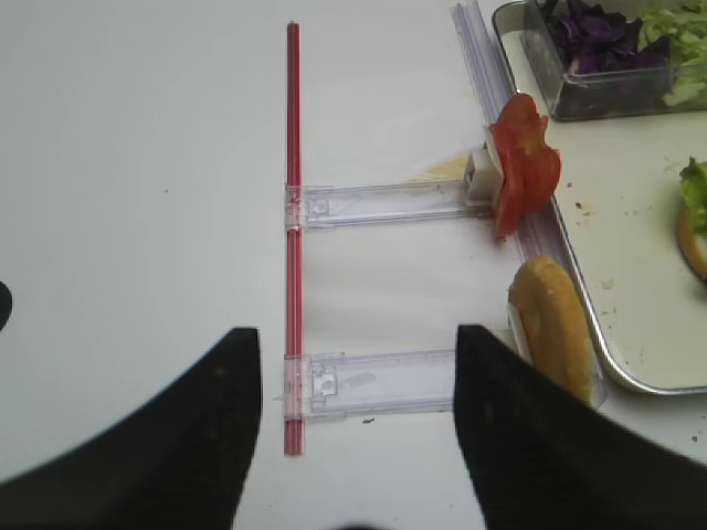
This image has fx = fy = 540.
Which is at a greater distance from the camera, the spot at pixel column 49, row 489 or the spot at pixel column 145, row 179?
the spot at pixel column 145, row 179
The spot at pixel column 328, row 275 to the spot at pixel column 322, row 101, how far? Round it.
approx. 18 cm
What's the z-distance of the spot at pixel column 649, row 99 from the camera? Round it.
approx. 43 cm
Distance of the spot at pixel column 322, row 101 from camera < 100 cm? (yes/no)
yes
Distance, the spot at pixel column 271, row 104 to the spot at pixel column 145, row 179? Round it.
approx. 12 cm
